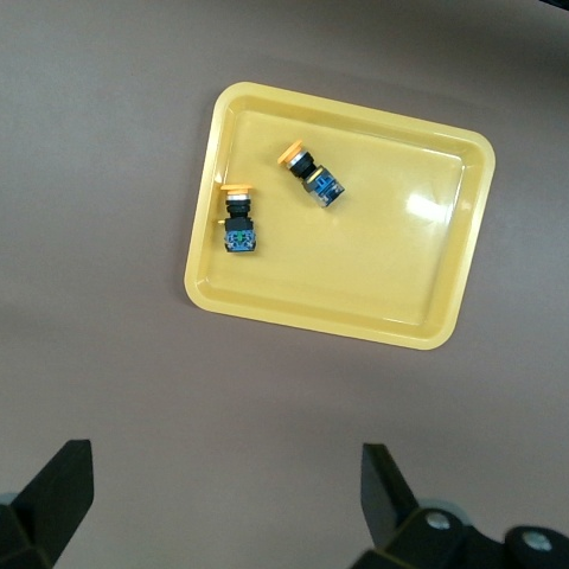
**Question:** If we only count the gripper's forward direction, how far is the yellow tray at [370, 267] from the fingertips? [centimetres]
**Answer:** Estimated 41.3 cm.

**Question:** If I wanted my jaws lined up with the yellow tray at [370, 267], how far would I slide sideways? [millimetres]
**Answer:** That's 150 mm to the right.

